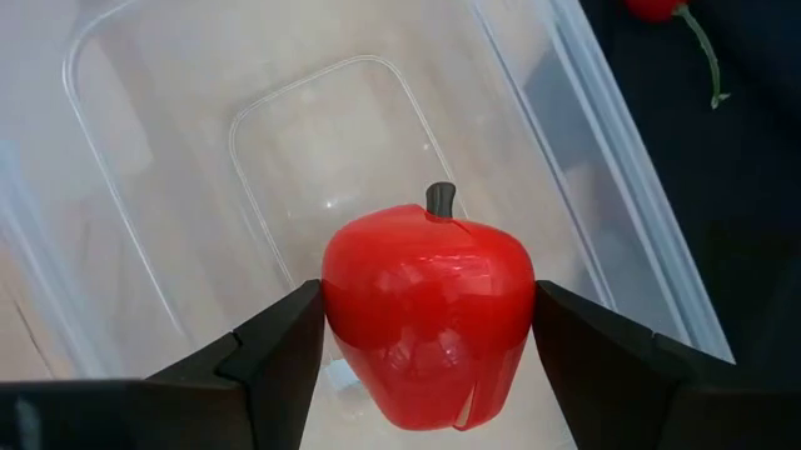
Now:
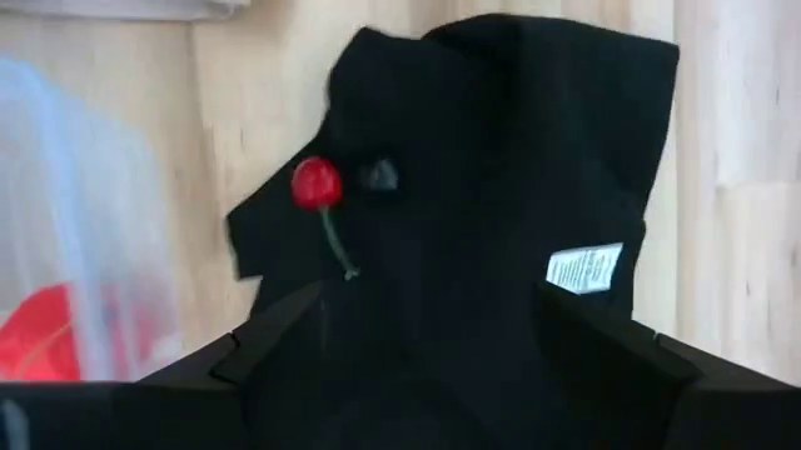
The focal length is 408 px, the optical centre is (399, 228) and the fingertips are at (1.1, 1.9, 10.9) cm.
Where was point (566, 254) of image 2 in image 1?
out of view
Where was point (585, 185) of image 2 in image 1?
out of view
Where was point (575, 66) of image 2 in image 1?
out of view
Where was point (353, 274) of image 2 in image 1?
[722, 98]
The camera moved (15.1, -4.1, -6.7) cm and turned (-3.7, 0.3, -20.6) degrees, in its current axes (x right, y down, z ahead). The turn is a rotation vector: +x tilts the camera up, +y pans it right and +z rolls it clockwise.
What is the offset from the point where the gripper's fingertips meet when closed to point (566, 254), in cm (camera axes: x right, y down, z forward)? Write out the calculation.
Match in image 1: out of view, so can't triangulate
Depth by eye ≈ 20.1 cm
Right of the camera = (x - centre x) · depth / focal length = (566 - 399) · 20.1 / 408 = 8.2 cm
Down from the camera = (y - centre y) · depth / focal length = (254 - 228) · 20.1 / 408 = 1.3 cm
Offset = (right, down, depth) - fingertips = (8.2, 1.3, 20.1) - (1.1, 1.9, 10.9) = (7.1, -0.6, 9.2) cm
Between the fingers? no
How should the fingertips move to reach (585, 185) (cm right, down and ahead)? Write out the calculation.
Match in image 1: out of view, so can't triangulate
Depth by eye ≈ 19.8 cm
Right of the camera = (x - centre x) · depth / focal length = (585 - 399) · 19.8 / 408 = 9.0 cm
Down from the camera = (y - centre y) · depth / focal length = (185 - 228) · 19.8 / 408 = -2.1 cm
Offset = (right, down, depth) - fingertips = (9.0, -2.1, 19.8) - (1.1, 1.9, 10.9) = (7.9, -4.0, 8.9) cm
Between the fingers? no
